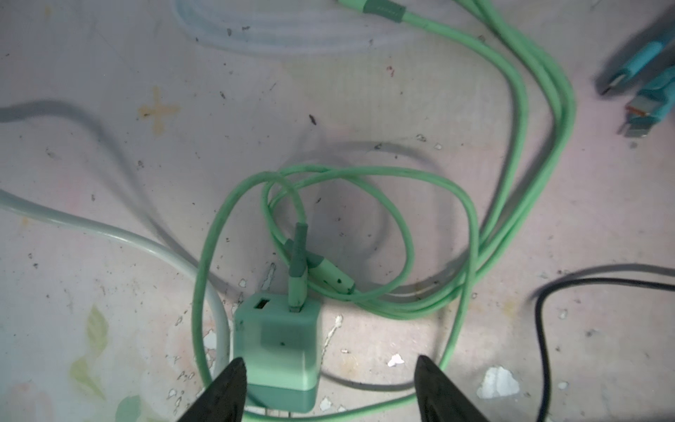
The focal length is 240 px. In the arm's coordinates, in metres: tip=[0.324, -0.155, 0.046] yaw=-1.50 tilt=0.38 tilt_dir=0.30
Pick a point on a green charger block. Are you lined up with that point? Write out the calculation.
Green charger block: at (277, 336)
Spot straight below the gripper: (332, 321)
Offset right in the picture: about -0.024 m
Offset up in the picture: about 0.006 m (as if seen from straight overhead; perspective puts the point's pixel below the landing spot)
Picture right, in the arm's axes = (cos(yaw), sin(yaw)) = (cos(-1.50), sin(-1.50)) = (0.071, -0.997)
Picture up, in the arm's axes = (-sin(yaw), cos(yaw)) = (0.997, 0.071)
Move = offset right * picture right + offset up * picture up = -0.024 * (0.071, -0.997) + 0.006 * (0.997, 0.071) = (0.004, 0.024) m
New position = tip + move = (0.324, -0.155) + (0.004, 0.024) = (0.328, -0.131) m
Distance to move = sqrt(0.004^2 + 0.024^2) = 0.024 m
Lined up (within 0.02 m)? 0.024 >= 0.02, so no
